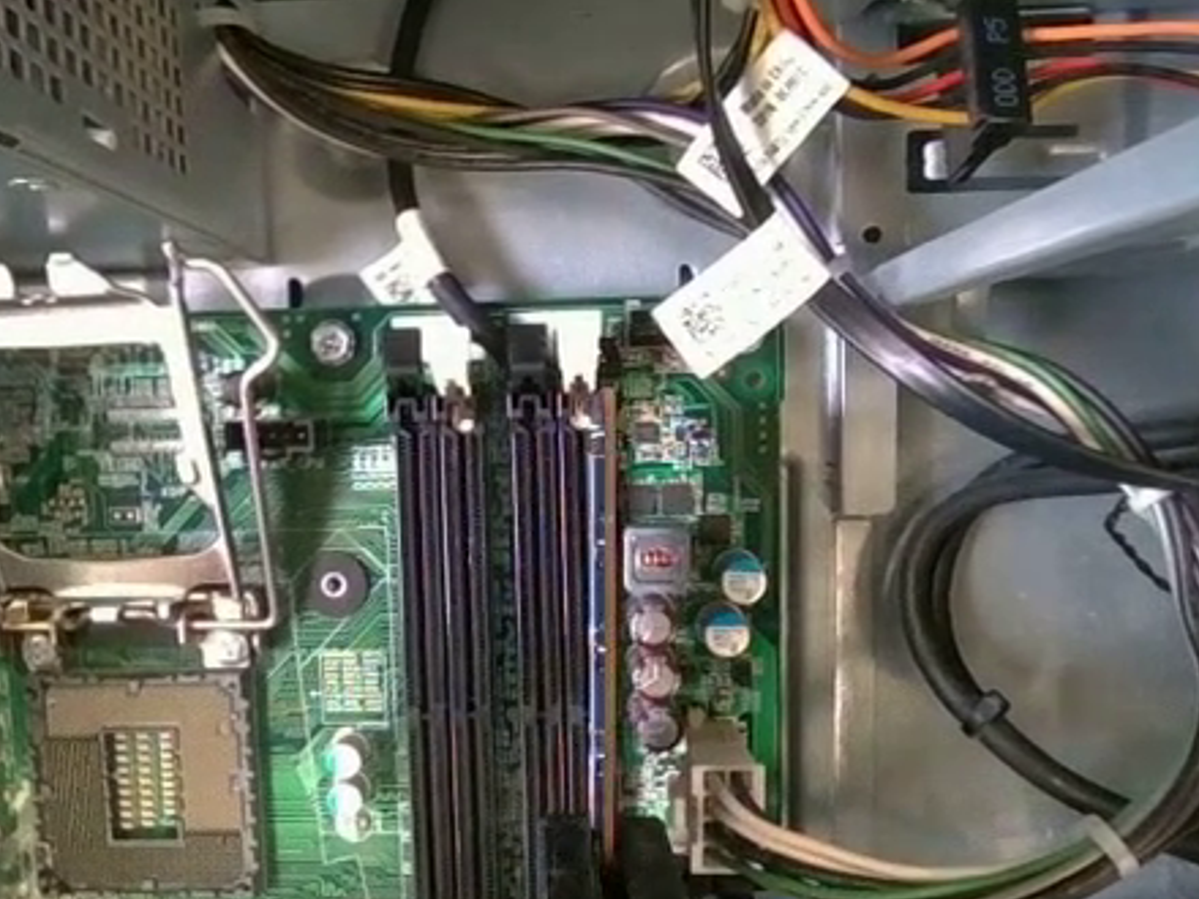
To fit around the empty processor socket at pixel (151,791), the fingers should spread 1.6 in.
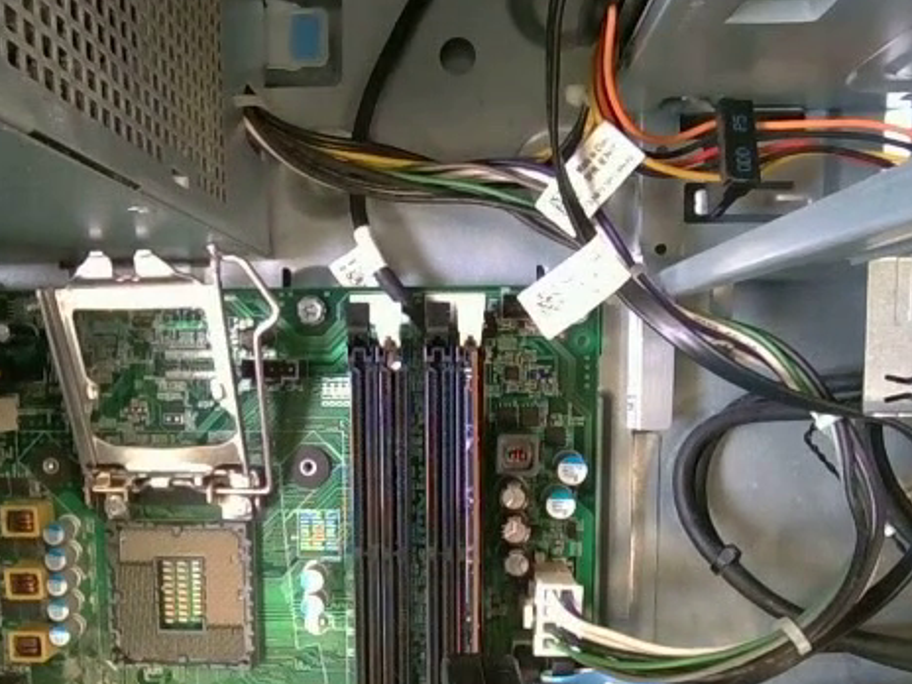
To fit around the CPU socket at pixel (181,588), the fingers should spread 1.6 in.
